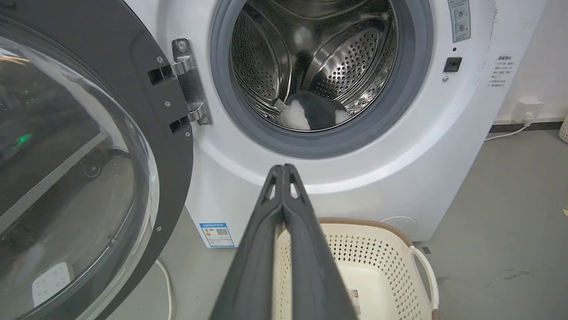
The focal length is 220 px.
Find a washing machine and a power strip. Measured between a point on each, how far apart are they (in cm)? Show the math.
Washing machine: at (152, 86), depth ≈ 27.8 cm
Power strip: at (58, 277), depth ≈ 25.3 cm
Difference in the image plane ≈ 26.5 cm
Depth difference = 27.8 - 25.3 = 2.5 cm
Total distance = sqrt(difference in the image plane^2 + depth difference^2) = sqrt(26.5^2 + 2.5^2) = 26.6 cm
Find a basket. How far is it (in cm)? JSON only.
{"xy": [373, 251], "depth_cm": 51.8}
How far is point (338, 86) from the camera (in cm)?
71.5
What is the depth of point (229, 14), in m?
0.30
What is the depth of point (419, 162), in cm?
40.6
